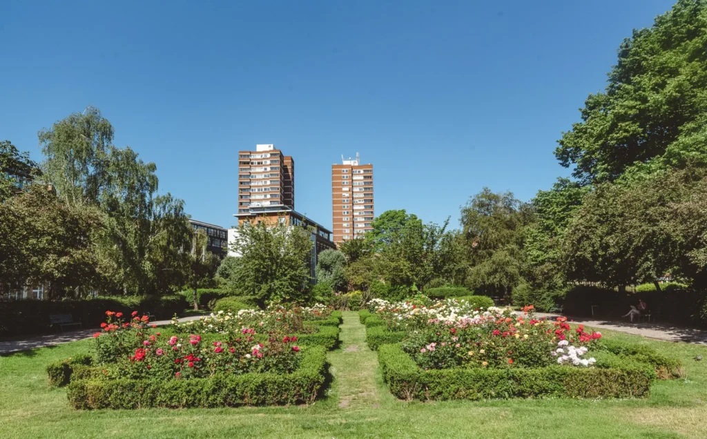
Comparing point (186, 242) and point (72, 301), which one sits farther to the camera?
point (186, 242)

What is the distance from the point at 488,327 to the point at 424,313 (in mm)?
2877

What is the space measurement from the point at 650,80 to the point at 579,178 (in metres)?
6.70

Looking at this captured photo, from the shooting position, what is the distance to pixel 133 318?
1030 centimetres

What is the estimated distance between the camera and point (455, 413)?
664 cm

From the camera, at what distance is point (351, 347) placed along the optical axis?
45.4 ft

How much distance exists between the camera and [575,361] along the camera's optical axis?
8117 millimetres

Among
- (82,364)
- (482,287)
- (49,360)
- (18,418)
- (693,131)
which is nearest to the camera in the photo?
(18,418)

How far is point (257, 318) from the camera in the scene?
14.3 m

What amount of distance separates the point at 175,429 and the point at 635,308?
2209cm

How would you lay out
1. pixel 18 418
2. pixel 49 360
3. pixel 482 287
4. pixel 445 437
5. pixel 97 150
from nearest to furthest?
pixel 445 437
pixel 18 418
pixel 49 360
pixel 97 150
pixel 482 287

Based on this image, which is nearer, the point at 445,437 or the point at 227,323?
the point at 445,437

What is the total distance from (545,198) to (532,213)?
10807 mm

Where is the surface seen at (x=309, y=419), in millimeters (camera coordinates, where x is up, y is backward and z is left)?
(-3090, -6625, 678)

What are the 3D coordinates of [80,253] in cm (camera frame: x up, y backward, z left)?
(-153, -1917, 1221)

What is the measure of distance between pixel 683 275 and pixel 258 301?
1830 centimetres

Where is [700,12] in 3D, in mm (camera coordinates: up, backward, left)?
(9946, -20547, -16632)

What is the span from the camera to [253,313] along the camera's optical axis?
1472 cm

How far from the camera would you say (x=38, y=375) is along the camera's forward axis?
10.4 meters

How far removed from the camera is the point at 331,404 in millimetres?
7520

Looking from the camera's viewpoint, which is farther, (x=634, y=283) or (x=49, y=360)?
(x=634, y=283)

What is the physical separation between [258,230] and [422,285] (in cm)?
1069

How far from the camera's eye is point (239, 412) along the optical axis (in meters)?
7.03
